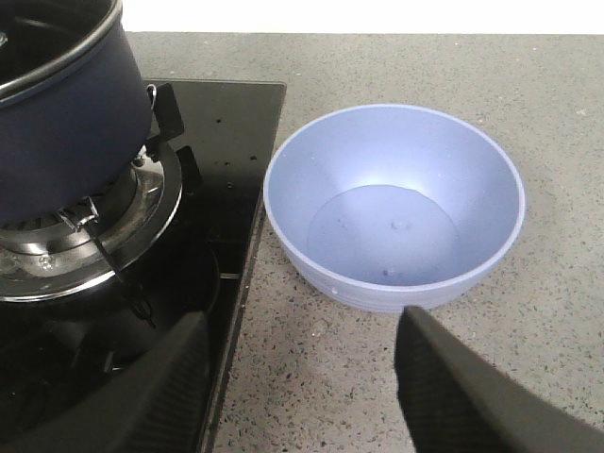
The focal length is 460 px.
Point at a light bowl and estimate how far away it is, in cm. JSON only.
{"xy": [394, 203], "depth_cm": 34.1}
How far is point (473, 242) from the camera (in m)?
0.297
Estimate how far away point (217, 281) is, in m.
0.312
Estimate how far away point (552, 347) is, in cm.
27.6
